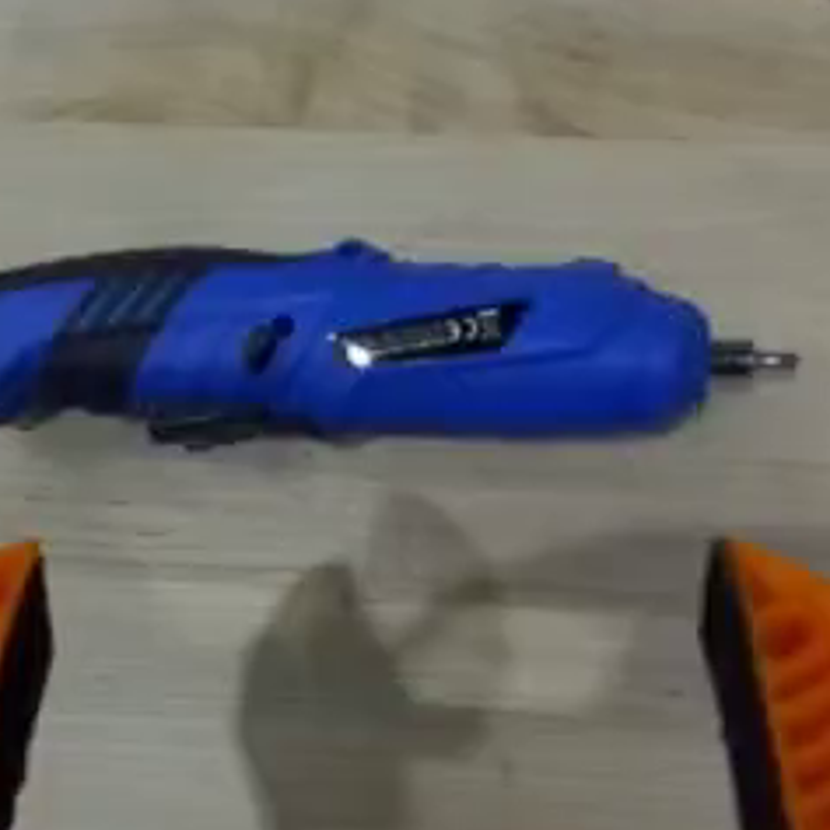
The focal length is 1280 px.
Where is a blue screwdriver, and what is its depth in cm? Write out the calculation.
Position in the image: (334, 348)
Endpoints: (368, 246), (372, 435)
Size in the image = sqrt((372 - 368)^2 + (435 - 246)^2) = 189 px
Actual size: about 5.1 cm
Distance = focal length * actual size / size in the image = 1280 * 5.1 / 189 = 34.5 cm
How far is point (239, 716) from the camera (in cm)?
36.6
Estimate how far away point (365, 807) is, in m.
0.360
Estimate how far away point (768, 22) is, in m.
0.370
